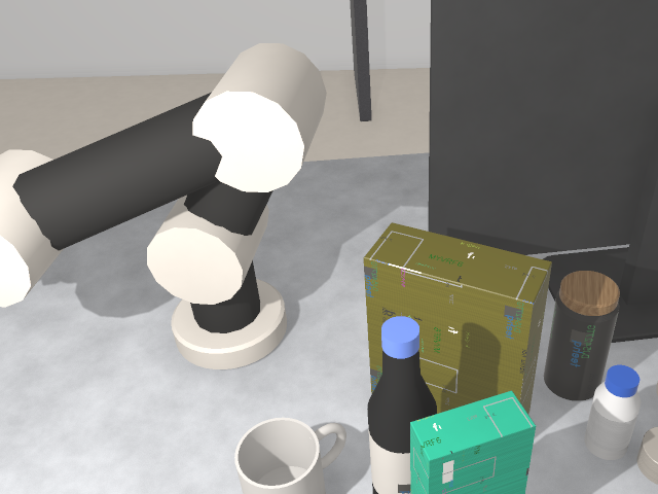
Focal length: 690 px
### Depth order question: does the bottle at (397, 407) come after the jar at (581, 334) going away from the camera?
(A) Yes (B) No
B

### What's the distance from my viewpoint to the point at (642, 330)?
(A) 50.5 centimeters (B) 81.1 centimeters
B

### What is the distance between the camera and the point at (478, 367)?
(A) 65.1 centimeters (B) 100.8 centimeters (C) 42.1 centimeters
A

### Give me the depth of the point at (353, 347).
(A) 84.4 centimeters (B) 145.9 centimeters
A

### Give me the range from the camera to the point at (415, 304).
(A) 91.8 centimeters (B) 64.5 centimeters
B

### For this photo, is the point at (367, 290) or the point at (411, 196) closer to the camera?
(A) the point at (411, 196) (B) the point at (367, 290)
B

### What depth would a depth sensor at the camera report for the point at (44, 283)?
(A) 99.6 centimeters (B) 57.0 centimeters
A

